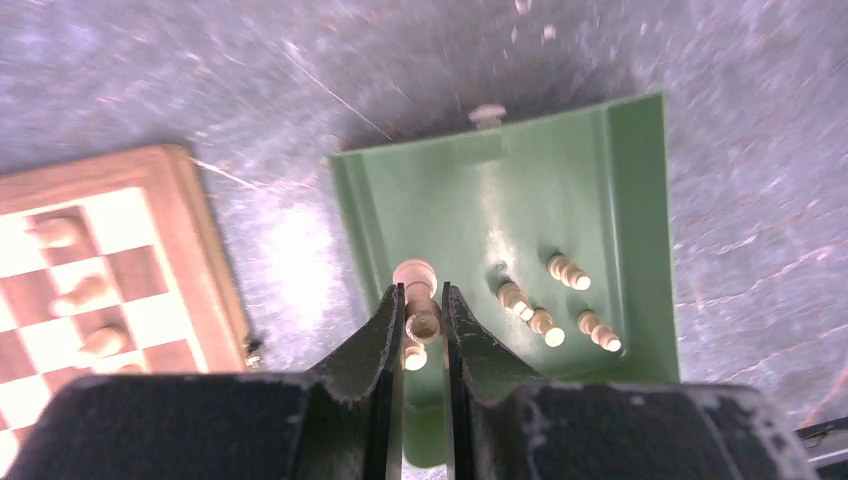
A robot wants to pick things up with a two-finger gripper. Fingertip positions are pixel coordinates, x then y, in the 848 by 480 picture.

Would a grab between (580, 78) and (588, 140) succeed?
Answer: Yes

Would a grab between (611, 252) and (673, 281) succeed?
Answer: Yes

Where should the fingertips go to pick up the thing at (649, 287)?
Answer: [[603, 254], [675, 175]]

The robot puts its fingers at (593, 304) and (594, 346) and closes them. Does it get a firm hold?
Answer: Yes

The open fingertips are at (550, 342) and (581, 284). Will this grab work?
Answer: No

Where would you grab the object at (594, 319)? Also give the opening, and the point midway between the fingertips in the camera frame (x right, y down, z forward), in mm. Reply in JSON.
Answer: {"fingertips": [[575, 354], [608, 297]], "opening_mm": 47, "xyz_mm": [115, 61, 309]}

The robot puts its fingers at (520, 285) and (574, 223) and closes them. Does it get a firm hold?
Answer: No

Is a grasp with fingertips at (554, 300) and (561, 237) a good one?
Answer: Yes

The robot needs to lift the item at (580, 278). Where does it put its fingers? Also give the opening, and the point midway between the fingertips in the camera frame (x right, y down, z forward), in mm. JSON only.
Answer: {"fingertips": [[545, 290], [576, 246]], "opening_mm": 37, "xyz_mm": [90, 19, 298]}

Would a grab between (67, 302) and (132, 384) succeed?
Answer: No

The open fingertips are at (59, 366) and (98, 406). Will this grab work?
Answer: No

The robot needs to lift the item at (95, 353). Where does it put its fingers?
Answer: [[77, 320], [118, 371]]

